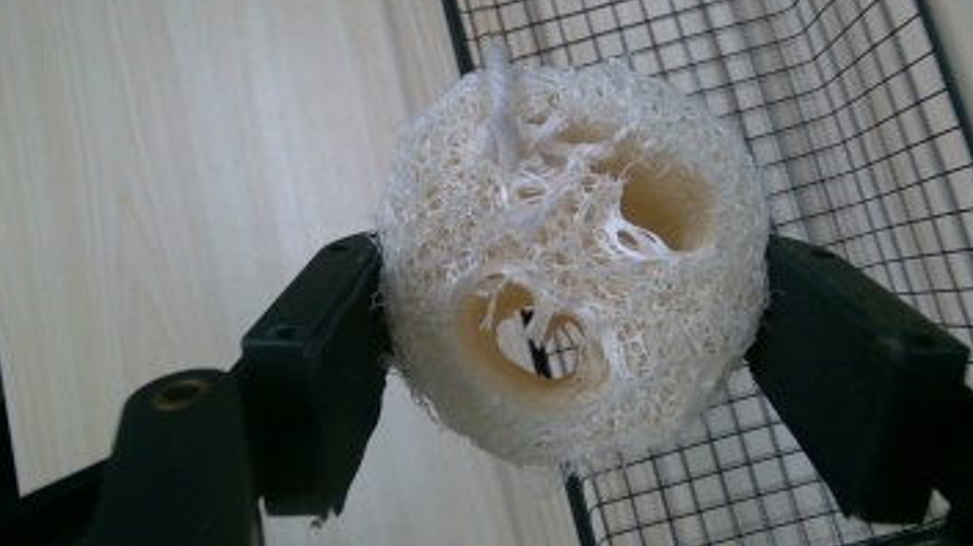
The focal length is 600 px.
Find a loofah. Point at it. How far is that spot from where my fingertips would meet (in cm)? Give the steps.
Where the fingertips would meet: pixel (559, 260), depth ≈ 11.2 cm
Loofah: pixel (574, 210), depth ≈ 8.4 cm
Forward = object depth − fingertip depth = 8.4 − 11.2 = -2.8 cm
Right of the fingertips ≈ 0.0 cm
Down from the fingertips ≈ -0.9 cm
Straight-line distance = √(forward² + right² + down²) = √((-2.8)² + 0.0² + (-0.9)²) = 2.9 cm
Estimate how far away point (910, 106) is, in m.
0.259
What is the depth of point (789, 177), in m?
0.259
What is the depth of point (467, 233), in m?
0.084
